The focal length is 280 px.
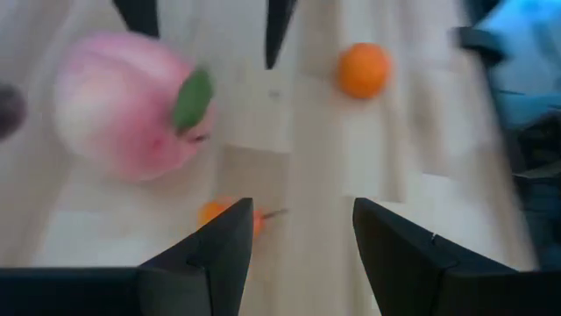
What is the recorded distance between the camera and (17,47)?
0.661 feet

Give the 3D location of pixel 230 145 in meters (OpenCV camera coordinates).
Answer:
(-0.037, -0.011, 0.202)

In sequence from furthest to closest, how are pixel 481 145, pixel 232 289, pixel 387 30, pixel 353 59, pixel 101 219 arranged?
pixel 387 30 > pixel 481 145 > pixel 353 59 > pixel 101 219 > pixel 232 289

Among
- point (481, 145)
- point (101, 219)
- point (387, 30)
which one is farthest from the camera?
point (387, 30)

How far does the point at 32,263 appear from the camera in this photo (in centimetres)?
15.3

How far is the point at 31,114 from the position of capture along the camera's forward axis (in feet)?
0.606

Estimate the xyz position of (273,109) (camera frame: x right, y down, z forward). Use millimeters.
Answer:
(-7, -40, 221)

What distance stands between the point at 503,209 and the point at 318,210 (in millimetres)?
154

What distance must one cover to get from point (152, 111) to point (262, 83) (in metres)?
0.111

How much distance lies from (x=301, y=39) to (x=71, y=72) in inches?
7.19

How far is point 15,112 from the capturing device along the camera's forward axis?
18.3 centimetres

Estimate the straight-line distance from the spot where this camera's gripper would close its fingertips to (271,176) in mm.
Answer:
91

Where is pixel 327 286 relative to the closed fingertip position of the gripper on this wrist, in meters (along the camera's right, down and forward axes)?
(0.018, 0.059, 0.068)

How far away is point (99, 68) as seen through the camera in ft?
0.436

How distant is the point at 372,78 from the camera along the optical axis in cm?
22.1

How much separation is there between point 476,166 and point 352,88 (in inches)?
4.85

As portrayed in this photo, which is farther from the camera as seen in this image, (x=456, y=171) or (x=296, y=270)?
(x=456, y=171)

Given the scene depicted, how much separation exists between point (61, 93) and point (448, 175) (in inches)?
10.19

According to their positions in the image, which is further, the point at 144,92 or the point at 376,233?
the point at 144,92

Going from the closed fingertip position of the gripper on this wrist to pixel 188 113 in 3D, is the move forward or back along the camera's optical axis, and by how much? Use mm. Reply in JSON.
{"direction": "forward", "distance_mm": 25}

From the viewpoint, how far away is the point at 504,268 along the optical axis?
58 millimetres

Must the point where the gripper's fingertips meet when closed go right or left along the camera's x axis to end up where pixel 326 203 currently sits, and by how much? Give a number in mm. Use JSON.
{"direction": "right", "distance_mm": 21}

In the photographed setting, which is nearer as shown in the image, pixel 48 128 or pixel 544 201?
pixel 48 128

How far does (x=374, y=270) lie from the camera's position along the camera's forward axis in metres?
0.087

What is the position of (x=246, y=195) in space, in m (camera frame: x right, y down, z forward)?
(-0.024, 0.023, 0.190)

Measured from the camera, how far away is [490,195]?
22.7 centimetres

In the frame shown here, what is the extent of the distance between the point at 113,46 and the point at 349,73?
159mm
